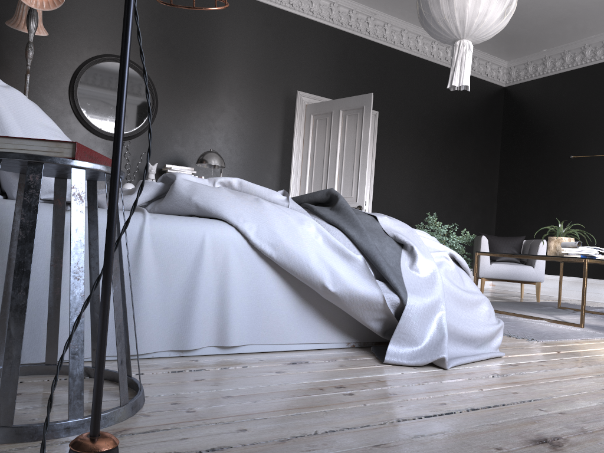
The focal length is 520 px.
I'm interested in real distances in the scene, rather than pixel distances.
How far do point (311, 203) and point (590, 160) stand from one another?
21.3 ft

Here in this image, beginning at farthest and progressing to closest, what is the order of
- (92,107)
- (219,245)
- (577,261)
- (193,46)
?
(193,46) > (92,107) > (577,261) > (219,245)

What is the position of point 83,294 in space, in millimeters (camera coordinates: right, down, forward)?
(-551, 145, 1318)

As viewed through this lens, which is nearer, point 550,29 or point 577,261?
point 577,261

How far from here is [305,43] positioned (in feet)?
22.8

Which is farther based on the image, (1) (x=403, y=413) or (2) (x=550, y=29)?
(2) (x=550, y=29)

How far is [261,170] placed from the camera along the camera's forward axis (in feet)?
21.8

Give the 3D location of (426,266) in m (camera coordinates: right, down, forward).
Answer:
(0.60, 0.14, 2.54)

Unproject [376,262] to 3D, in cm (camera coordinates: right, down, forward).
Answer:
(34, 12, 241)

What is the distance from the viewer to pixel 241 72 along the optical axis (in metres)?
6.47

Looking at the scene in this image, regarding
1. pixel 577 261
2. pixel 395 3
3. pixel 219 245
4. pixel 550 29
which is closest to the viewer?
pixel 219 245

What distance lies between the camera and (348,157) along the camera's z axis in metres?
6.46

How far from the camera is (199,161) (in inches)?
220

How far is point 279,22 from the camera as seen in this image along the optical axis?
674 centimetres

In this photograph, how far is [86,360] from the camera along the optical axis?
6.42 ft

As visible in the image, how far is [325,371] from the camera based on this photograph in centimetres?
209

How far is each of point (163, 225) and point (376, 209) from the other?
5.82 meters

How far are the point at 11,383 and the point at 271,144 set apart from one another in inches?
225

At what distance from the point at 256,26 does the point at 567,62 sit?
4.94 metres

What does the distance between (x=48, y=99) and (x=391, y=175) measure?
466cm

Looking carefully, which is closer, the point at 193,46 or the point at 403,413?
the point at 403,413

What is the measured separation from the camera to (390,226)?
2711 mm

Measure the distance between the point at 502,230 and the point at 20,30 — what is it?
759cm
